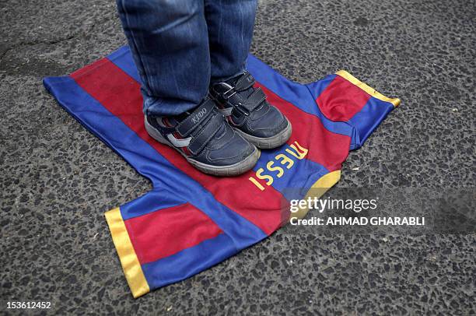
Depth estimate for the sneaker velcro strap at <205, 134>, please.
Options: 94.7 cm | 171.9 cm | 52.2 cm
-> 94.7 cm
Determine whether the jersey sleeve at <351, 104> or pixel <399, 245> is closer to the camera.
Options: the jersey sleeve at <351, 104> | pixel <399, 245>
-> pixel <399, 245>
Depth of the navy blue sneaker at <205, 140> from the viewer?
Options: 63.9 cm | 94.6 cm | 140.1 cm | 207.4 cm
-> 94.6 cm
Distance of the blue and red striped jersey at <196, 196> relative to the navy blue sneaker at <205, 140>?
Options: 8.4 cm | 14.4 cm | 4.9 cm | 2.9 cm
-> 8.4 cm
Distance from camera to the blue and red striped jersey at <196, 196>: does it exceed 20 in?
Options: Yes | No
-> Yes
